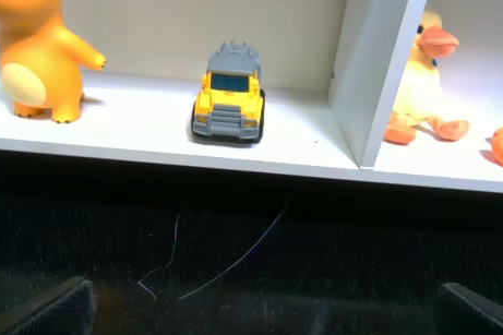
**When adding a border on one side to centre the yellow plush duck @ x=420, y=94, which side gets the border, left or right?**
Right.

**Imagine showing someone this image flipped left-to-right; which object would they see farther left, the truck @ x=229, y=104 or the yellow plush duck @ x=420, y=94?**
The yellow plush duck.

